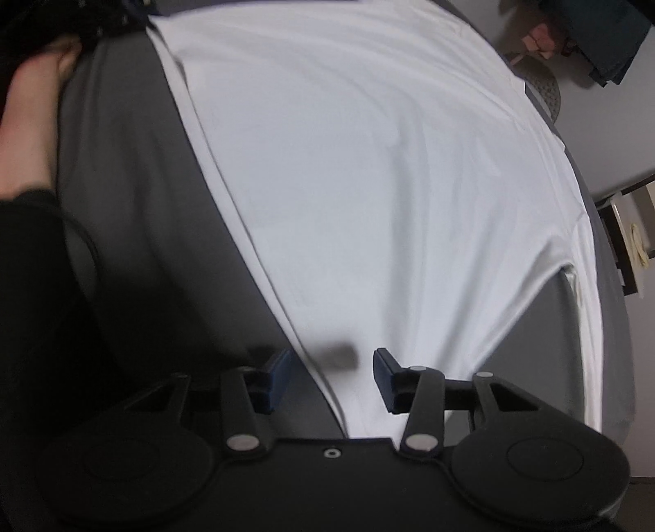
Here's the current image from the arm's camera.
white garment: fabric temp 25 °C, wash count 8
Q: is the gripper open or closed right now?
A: The gripper is open, with a gap between its two fingers.
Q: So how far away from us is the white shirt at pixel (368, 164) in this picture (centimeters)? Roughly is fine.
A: 22 centimeters
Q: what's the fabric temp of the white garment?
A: The white garment's fabric temp is 25 °C.
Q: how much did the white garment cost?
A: Can't tell from the photo.
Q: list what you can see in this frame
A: A white garment on a grey fabric-covered surface, a black gripper, a person's hand and dark sleeve at the left, and some blurry background items at the right.
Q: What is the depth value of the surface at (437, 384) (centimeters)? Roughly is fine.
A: 9 centimeters
